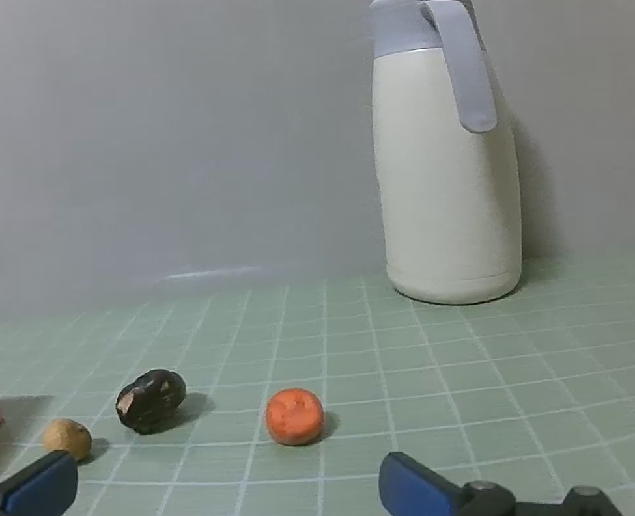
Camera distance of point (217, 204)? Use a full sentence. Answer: Point (217, 204) is at a depth of 52.5 centimetres.
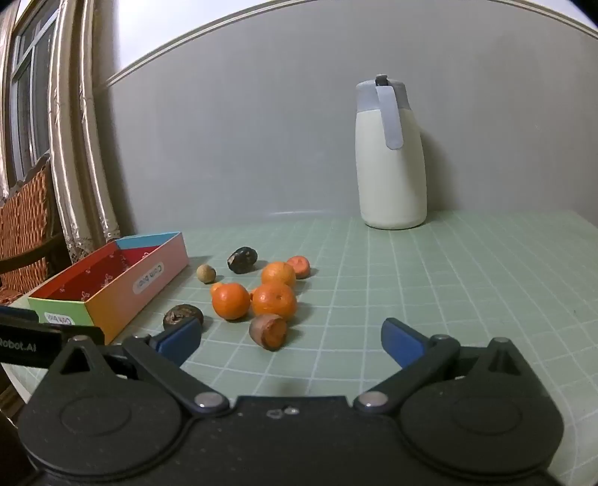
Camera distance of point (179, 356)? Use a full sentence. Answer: Point (179, 356) is at a depth of 10.6 centimetres.
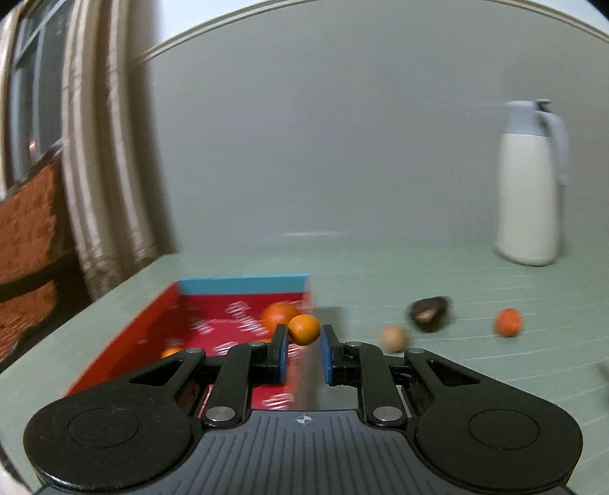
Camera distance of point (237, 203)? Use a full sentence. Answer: Point (237, 203) is at a depth of 60.3 centimetres.
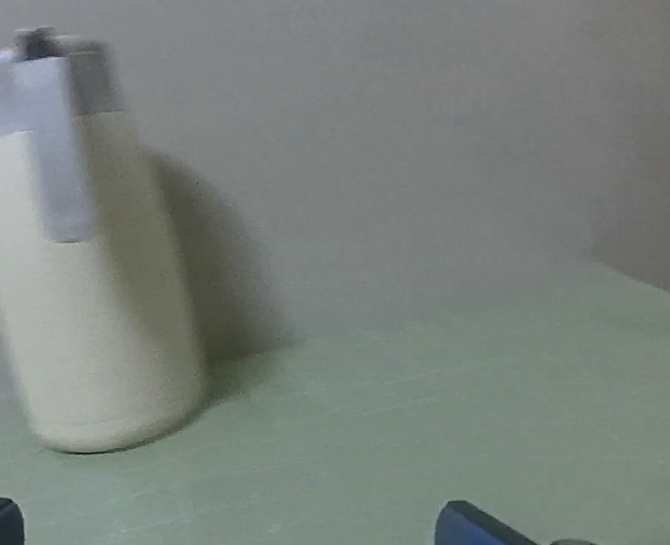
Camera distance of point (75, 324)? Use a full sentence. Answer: Point (75, 324) is at a depth of 35.8 centimetres.
